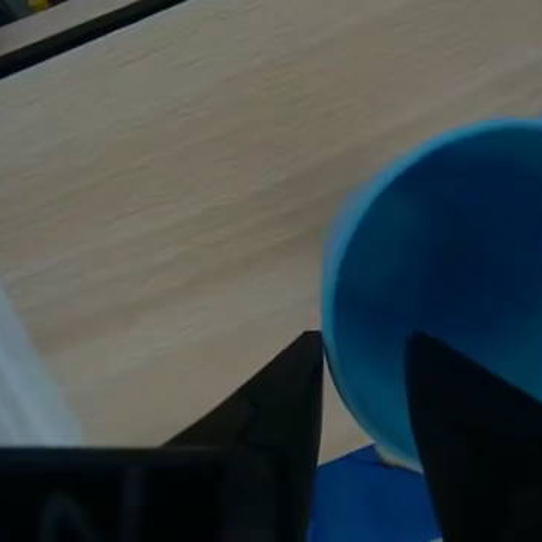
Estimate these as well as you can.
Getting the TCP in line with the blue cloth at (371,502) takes 25 mm to the right and 240 mm down.
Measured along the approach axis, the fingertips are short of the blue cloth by 200 mm.
